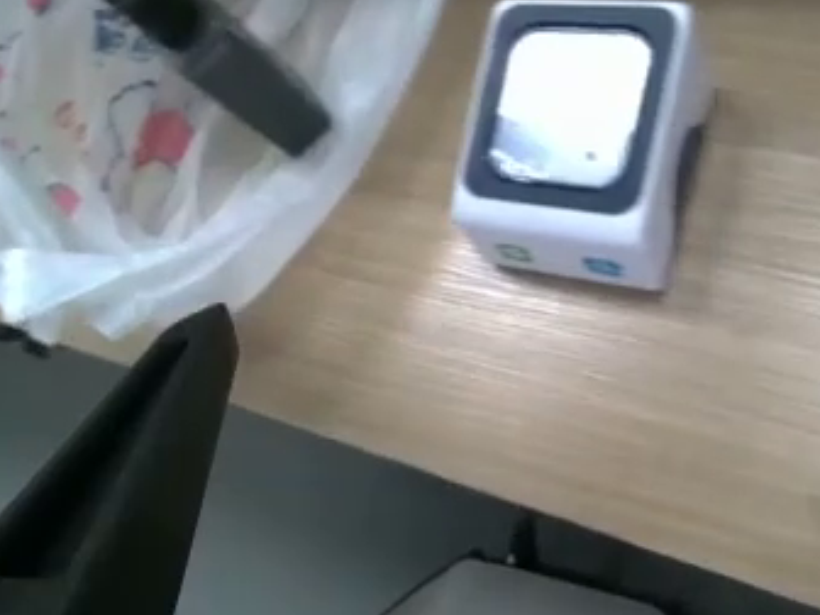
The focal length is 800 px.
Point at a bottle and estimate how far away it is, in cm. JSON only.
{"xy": [218, 54], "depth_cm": 39.6}
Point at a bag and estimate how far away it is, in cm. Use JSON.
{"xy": [142, 213], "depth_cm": 49.7}
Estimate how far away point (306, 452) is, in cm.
130.1
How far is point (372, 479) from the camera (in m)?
1.238
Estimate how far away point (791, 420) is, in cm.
33.9
